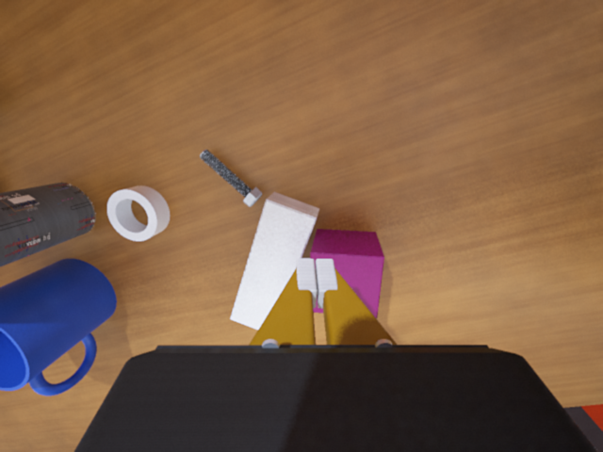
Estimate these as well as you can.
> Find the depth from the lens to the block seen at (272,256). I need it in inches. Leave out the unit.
8.6
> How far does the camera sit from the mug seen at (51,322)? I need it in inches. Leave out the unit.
9.1
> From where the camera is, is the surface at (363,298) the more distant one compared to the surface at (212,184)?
nope
